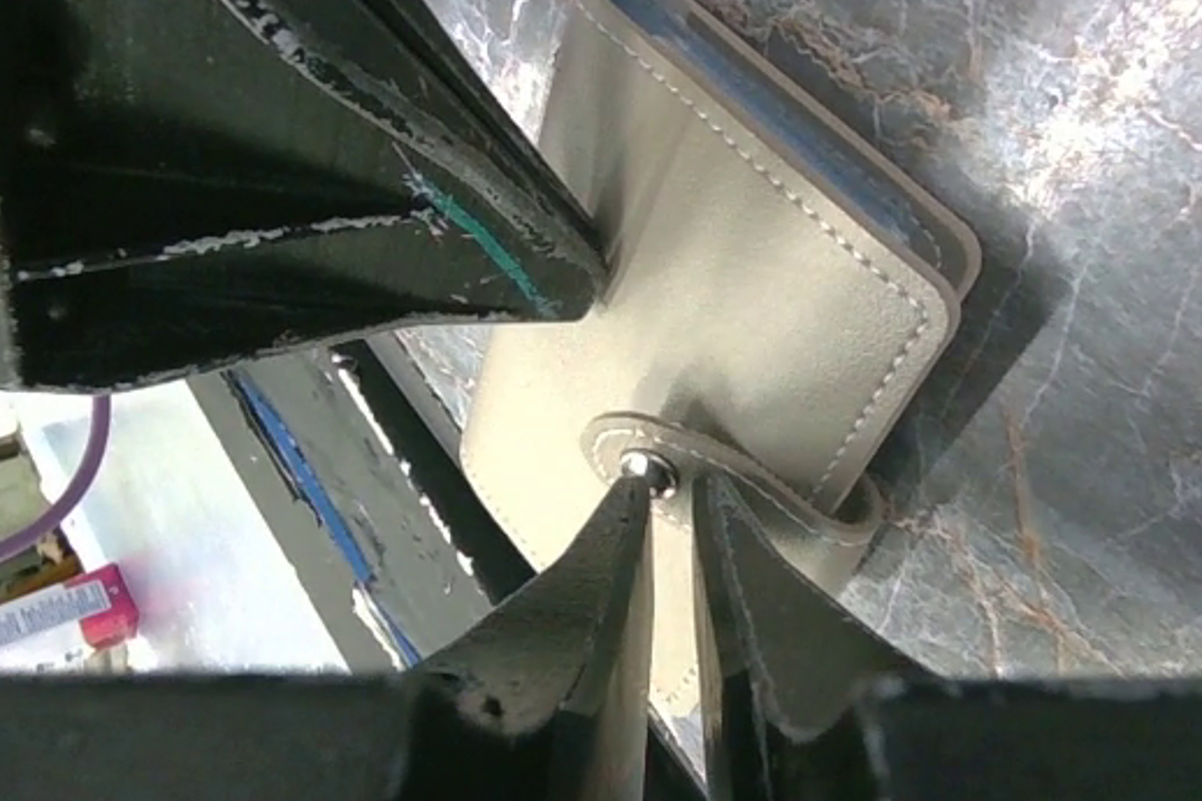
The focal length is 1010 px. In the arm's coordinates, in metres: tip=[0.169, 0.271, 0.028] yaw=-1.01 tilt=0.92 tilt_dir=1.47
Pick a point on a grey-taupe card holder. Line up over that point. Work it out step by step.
Grey-taupe card holder: at (750, 351)
Going straight down, the gripper lands at: (772, 451)
Gap right in the picture ≈ 0.009 m, after correcting for the viewing angle (in raw pixels, the point is left of the landing spot)
Gap up in the picture ≈ 0.023 m
Picture right, in the arm's axes = (cos(yaw), sin(yaw)) = (cos(-1.01), sin(-1.01)) = (0.532, -0.847)
Picture up, in the arm's axes = (-sin(yaw), cos(yaw)) = (0.847, 0.532)
Move = gap right × picture right + gap up × picture up = 0.009 × (0.532, -0.847) + 0.023 × (0.847, 0.532) = (0.024, 0.005) m
Target = tip + move = (0.169, 0.271) + (0.024, 0.005) = (0.193, 0.276) m
Length of the move = √(0.024² + 0.005²) = 0.025 m
Already lined up (within 0.02 m)? 0.025 ≥ 0.02, so no
